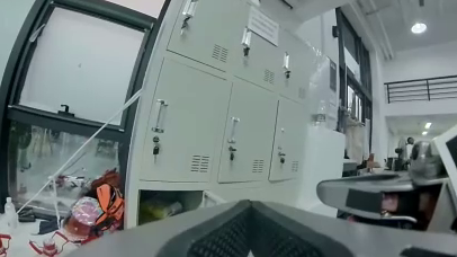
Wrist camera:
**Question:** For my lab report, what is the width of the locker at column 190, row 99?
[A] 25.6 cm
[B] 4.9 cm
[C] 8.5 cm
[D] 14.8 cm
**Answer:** [A] 25.6 cm

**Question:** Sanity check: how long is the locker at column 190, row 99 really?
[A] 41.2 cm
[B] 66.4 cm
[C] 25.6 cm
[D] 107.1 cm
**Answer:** [A] 41.2 cm

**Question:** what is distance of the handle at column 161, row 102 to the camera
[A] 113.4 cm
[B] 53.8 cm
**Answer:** [B] 53.8 cm

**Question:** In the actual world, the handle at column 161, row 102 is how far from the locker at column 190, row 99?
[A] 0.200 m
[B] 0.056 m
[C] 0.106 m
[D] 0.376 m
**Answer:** [C] 0.106 m

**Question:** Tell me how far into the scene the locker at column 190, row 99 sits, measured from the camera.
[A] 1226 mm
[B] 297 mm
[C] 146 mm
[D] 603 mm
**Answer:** [D] 603 mm

